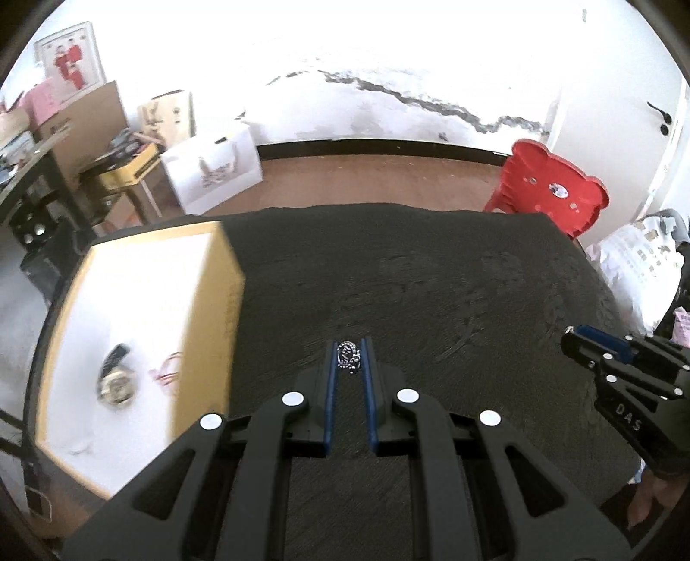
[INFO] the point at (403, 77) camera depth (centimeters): 109
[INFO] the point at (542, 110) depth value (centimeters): 110
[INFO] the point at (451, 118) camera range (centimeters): 127
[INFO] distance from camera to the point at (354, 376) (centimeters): 28
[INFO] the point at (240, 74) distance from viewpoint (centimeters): 101
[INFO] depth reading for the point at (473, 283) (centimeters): 35
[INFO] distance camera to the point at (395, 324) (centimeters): 32
